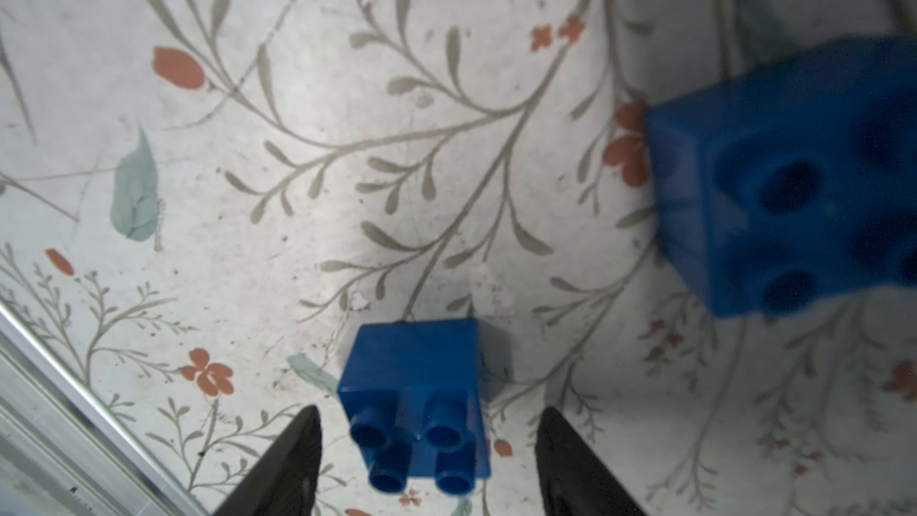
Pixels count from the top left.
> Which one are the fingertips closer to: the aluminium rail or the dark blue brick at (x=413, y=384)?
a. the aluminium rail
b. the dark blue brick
b.
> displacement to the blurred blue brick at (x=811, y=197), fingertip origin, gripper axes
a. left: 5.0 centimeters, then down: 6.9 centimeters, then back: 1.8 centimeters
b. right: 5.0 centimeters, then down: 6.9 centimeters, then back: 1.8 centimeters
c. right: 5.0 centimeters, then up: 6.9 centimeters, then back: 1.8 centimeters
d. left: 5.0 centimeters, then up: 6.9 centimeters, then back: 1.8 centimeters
c.
